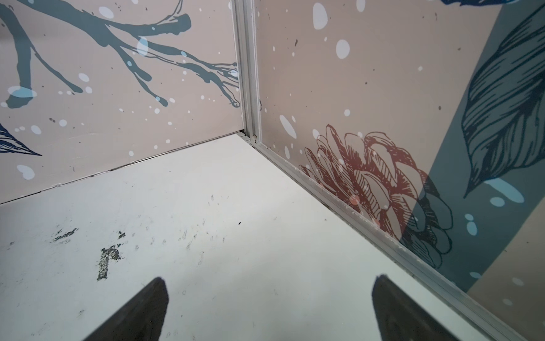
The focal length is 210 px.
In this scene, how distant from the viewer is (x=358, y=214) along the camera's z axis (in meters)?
0.370

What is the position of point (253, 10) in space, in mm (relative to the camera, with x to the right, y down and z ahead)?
(-41, -316, 432)

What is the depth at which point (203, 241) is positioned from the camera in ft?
0.908

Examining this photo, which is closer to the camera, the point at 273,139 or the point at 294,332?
the point at 294,332

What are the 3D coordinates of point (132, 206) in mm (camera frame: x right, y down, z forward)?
(-224, 53, 330)

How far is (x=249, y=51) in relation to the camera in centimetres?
48.0

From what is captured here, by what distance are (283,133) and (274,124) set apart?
1.54 inches

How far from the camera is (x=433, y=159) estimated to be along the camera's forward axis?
0.808 ft

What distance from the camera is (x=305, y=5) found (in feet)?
1.045

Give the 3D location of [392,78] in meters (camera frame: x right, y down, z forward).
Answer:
(0.145, -0.104, 0.251)

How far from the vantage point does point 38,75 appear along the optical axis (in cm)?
34.1

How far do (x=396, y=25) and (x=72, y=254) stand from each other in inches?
18.35

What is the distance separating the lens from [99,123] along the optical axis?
1.346 ft

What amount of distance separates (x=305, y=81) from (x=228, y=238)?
280 mm

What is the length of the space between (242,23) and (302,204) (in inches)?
15.41

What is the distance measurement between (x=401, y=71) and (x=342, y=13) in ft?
0.359

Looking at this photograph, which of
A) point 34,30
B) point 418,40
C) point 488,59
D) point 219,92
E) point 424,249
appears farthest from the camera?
point 219,92

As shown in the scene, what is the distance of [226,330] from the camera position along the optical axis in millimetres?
197

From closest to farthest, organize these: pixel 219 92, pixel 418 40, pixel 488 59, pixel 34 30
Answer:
1. pixel 488 59
2. pixel 418 40
3. pixel 34 30
4. pixel 219 92

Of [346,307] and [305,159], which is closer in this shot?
[346,307]

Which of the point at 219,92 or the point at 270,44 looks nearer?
the point at 270,44

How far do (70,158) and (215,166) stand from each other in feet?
0.937

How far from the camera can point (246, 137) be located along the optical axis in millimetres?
562
